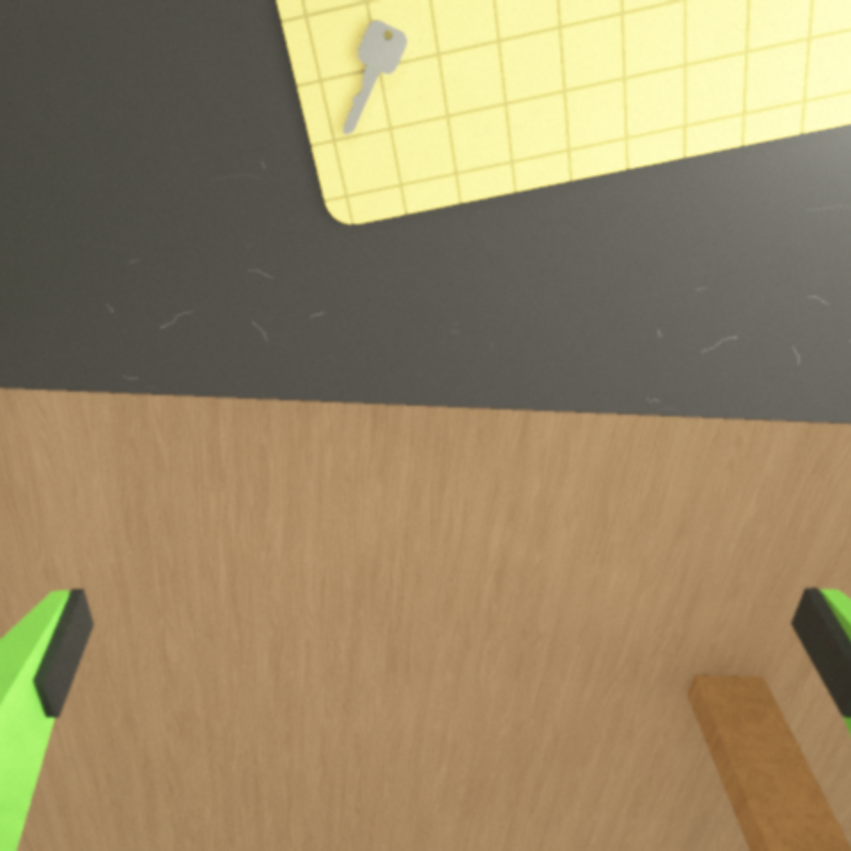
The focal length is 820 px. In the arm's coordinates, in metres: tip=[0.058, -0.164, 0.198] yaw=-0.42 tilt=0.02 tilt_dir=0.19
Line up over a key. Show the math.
Key: at (374, 62)
Going straight down, the gripper lands at: (387, 130)
Gap right in the image ≈ -0.005 m
Gap up in the image ≈ 0.029 m
Image right, in the arm's axes = (cos(yaw), sin(yaw)) = (cos(-0.42), sin(-0.42)) = (0.913, -0.408)
Image up, in the arm's axes = (-sin(yaw), cos(yaw)) = (0.408, 0.913)
Move = gap right · image right + gap up · image up = -0.005 · (0.913, -0.408) + 0.029 · (0.408, 0.913) = (0.007, 0.029) m
New position = tip + move = (0.058, -0.164) + (0.007, 0.029) = (0.065, -0.135) m
Distance to move = √(0.007² + 0.029²) = 0.030 m
Lined up already (within 0.02 m)? 0.030 ≥ 0.02, so no
